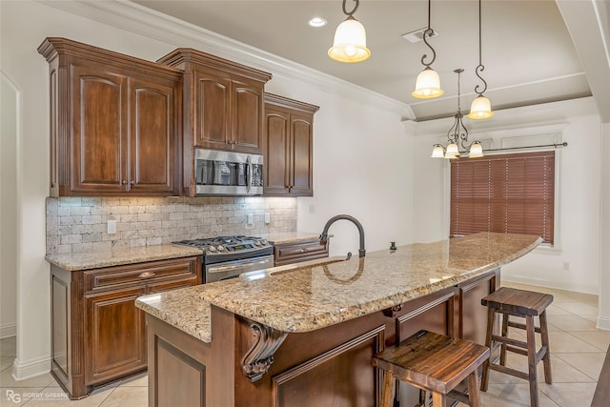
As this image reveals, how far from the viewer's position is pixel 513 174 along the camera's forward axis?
5.89m

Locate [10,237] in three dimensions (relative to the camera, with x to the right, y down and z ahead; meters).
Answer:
(-2.93, 0.34, 3.60)

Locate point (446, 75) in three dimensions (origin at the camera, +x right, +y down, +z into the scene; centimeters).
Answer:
(190, -172, 487)

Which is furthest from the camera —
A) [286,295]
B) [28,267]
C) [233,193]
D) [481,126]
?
[481,126]

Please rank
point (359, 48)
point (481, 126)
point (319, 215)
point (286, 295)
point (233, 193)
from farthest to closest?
point (481, 126) → point (319, 215) → point (233, 193) → point (359, 48) → point (286, 295)

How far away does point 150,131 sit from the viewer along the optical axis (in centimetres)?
310

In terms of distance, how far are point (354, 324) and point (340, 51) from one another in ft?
4.50

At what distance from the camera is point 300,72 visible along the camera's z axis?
4.65 meters

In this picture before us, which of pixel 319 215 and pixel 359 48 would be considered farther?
pixel 319 215

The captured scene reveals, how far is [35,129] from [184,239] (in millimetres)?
1530

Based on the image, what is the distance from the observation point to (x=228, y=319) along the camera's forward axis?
1140mm

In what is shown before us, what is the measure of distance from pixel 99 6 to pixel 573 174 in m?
6.24

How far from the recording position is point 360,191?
5750 millimetres

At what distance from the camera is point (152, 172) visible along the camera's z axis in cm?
311

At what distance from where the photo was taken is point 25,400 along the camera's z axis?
2477mm

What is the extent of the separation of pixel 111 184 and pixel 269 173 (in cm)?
166

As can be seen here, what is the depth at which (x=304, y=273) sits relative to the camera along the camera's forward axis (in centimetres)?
163

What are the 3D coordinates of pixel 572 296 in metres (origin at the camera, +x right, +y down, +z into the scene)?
(3.73, 1.30, 5.06)

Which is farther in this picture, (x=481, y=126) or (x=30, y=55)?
(x=481, y=126)

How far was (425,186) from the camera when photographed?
6.89 metres

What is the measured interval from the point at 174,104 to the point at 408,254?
93.9 inches

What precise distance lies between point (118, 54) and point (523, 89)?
5.30 m

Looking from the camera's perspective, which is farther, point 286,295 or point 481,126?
point 481,126
